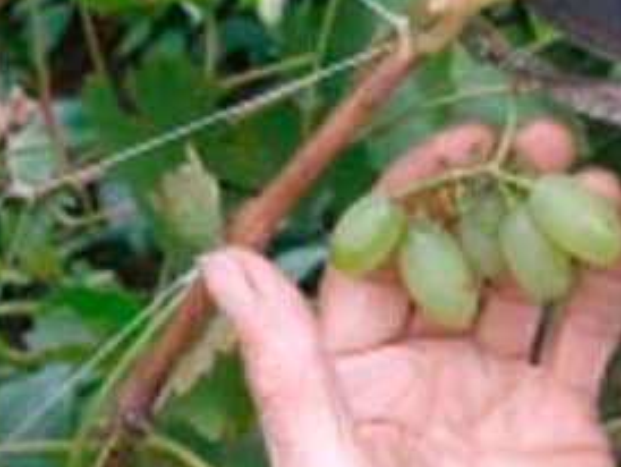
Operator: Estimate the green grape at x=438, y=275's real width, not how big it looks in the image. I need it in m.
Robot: 0.016
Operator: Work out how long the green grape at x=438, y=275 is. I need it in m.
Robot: 0.028
